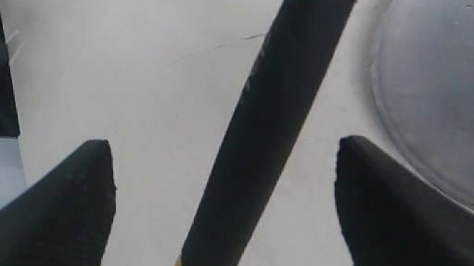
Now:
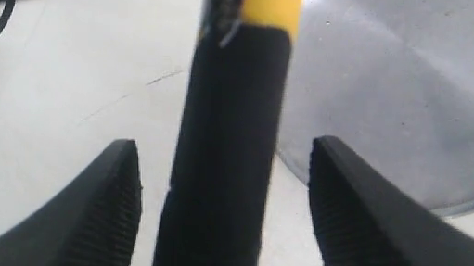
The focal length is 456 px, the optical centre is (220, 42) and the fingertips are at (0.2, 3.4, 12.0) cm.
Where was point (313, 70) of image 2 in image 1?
[441, 58]
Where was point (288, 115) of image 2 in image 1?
[406, 96]
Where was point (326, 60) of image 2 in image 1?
[460, 47]
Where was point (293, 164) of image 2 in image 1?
[404, 147]
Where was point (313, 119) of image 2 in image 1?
[436, 106]
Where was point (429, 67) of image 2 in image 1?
out of view
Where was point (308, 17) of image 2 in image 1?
out of view
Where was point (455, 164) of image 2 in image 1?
out of view
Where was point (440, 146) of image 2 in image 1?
out of view
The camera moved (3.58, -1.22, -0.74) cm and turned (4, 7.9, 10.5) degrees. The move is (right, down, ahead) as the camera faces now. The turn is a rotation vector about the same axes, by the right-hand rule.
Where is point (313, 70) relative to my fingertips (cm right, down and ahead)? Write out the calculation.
In image 1: (441, 58)
Lens distortion: small
Corrected for the turn = (441, 58) rotated by (-4, -7.9, -10.5) degrees = (370, 55)
Parallax in x = 370 - 313 = 57 px
Pixels from centre = 370 - 220 = 150 px
Depth = (focal length * move right - pixels from centre * move ahead) / parallax = (456 * 3.58 - 150 * (-0.74)) / 57 = (1632.48 - (-111)) / 57 = 1743.48 / 57 = 30.6 cm
Right of the camera = (x - centre x) * depth / focal length = (313 - 220) * 30.6 / 456 = 6.2 cm
Down from the camera = (y - centre y) * depth / focal length = (70 - 42) * 30.6 / 456 = 1.9 cm
From the fingertips = (right, down, depth) - fingertips = (6.2, 1.9, 30.6) - (0.2, 3.4, 12.0) = (6.0, -1.5, 18.6) cm
Between the fingers? no
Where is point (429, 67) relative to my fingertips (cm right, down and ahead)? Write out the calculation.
In image 1: out of view, so can't triangulate
Estimated depth ~ 26.9 cm
Right of the camera = (x - centre x) * depth / focal length = (429 - 220) * 26.9 / 456 = 12.3 cm
Down from the camera = (y - centre y) * depth / focal length = (67 - 42) * 26.9 / 456 = 1.5 cm
From the fingertips = (right, down, depth) - fingertips = (12.3, 1.5, 26.9) - (0.2, 3.4, 12.0) = (12.1, -1.9, 14.9) cm
Between the fingers? no
